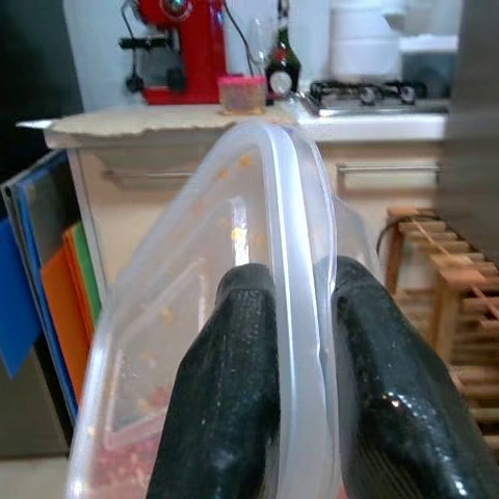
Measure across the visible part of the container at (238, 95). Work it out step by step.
Actual span ~ 9.1 cm
Opposite edges: (219, 95), (265, 95)
Span in pixels = 265 - 219 = 46 px
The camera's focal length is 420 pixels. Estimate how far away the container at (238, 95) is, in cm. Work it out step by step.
Distance = focal length * actual span / span in pixels = 420 * 9.1 / 46 = 83.1 cm
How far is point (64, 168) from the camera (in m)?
0.882
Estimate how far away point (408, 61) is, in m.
1.072
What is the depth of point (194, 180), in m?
0.177
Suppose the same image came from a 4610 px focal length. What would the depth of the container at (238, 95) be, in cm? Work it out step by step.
Distance = focal length * actual span / span in pixels = 4610 * 9.1 / 46 = 912.0 cm
